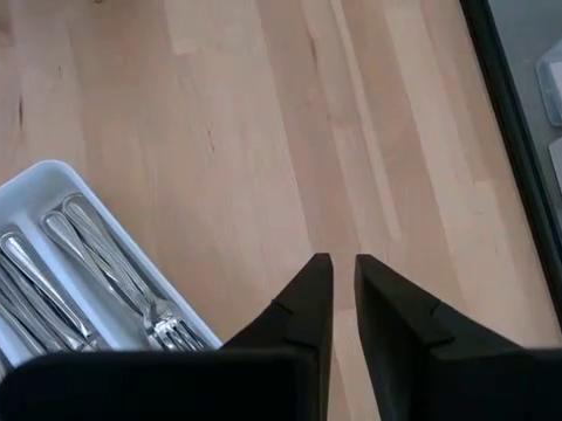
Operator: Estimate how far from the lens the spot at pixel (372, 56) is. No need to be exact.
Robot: ~415 mm
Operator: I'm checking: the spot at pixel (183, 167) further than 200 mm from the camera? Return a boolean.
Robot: True
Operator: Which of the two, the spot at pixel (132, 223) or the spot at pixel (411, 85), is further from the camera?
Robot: The spot at pixel (411, 85)
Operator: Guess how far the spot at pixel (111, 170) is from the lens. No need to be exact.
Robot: ~366 mm
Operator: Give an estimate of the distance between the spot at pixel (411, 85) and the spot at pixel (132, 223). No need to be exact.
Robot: ~324 mm
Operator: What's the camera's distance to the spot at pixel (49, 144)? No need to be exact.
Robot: ~363 mm
